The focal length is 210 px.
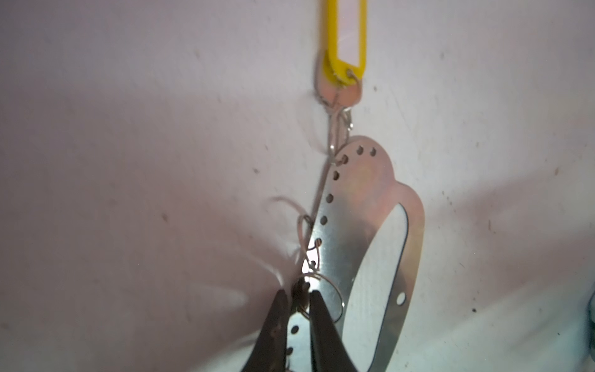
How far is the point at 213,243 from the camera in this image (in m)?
0.084

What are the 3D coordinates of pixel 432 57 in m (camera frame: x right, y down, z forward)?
(0.076, -0.068, 0.118)

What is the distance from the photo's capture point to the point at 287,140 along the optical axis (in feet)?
0.297

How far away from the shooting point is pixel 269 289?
96 millimetres

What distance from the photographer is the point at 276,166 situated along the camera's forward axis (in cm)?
9.0

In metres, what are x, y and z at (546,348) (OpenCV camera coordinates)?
(0.282, 0.172, 0.239)

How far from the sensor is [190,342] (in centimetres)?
8.6

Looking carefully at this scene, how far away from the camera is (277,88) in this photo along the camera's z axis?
0.086m

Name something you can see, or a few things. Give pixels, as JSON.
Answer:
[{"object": "wire ring", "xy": [324, 293]}, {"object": "keyring", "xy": [354, 200]}]

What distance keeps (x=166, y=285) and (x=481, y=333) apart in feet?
0.783

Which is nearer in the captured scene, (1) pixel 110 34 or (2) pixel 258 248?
(1) pixel 110 34

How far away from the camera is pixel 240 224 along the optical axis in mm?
87

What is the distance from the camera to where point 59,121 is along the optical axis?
6.2 cm

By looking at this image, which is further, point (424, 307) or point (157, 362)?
point (424, 307)

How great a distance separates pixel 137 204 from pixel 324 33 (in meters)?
0.097

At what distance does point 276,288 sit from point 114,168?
76 mm

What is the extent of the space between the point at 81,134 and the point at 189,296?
6.3 cm

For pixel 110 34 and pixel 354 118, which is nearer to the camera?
pixel 110 34
